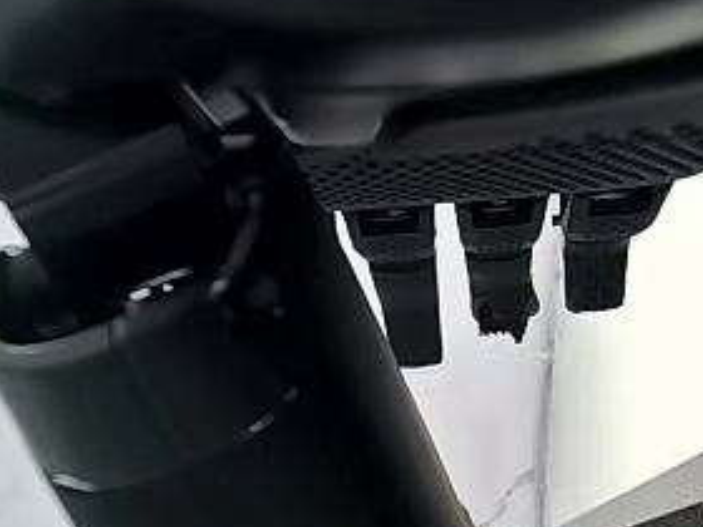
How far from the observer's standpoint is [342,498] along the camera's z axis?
0.057 meters

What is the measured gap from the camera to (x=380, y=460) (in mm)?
59

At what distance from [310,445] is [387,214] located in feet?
0.266

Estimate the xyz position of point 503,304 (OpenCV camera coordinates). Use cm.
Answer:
(3.3, 0.9, 16.4)

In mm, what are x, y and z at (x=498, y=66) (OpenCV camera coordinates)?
(10, -13, 52)

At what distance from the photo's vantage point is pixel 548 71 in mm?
52

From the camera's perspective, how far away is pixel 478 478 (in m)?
0.706

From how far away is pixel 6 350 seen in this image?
54 millimetres

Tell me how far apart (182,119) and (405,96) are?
16 mm

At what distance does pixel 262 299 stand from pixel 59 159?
0.68 inches

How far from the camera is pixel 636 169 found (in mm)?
85

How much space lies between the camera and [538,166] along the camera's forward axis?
84 mm

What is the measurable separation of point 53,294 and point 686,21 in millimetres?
47

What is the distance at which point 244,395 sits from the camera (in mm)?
54

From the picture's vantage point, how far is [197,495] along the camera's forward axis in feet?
0.179

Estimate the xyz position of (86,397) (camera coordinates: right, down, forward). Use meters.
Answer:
(-0.019, 0.010, 0.053)

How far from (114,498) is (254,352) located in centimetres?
1.5
